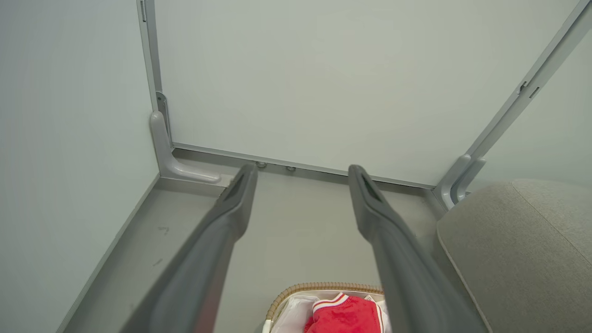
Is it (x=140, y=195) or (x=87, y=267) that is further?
(x=140, y=195)

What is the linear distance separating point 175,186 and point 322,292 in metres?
0.519

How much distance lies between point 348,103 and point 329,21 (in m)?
0.215

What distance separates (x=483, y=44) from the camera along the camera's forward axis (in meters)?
0.548

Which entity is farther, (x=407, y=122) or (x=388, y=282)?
(x=407, y=122)

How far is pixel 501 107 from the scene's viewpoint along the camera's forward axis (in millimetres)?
658

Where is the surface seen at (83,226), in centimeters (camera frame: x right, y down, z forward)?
(-33.9, 11.0, 34.1)

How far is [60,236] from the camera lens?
29.6 cm

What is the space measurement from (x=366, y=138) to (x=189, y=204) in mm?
564

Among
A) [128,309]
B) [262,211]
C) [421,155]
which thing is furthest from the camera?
[421,155]

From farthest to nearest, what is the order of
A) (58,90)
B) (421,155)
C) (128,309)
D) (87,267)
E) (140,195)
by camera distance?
(421,155), (140,195), (128,309), (87,267), (58,90)

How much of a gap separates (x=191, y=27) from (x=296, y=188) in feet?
1.789

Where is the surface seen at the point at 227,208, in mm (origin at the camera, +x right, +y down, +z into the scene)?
(-25, 18, 80)

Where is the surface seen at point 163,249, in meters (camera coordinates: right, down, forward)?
(-0.316, 0.218, 0.525)

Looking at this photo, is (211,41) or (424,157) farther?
(424,157)

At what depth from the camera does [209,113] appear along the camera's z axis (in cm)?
63.8

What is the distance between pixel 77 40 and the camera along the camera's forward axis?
27.0cm

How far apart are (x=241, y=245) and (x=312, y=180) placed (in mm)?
360

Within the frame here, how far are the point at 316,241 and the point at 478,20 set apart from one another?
0.688 m

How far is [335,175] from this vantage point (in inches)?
35.05

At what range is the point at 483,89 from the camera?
623 millimetres

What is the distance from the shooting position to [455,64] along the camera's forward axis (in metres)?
0.577

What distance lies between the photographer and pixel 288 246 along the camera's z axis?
0.605 metres
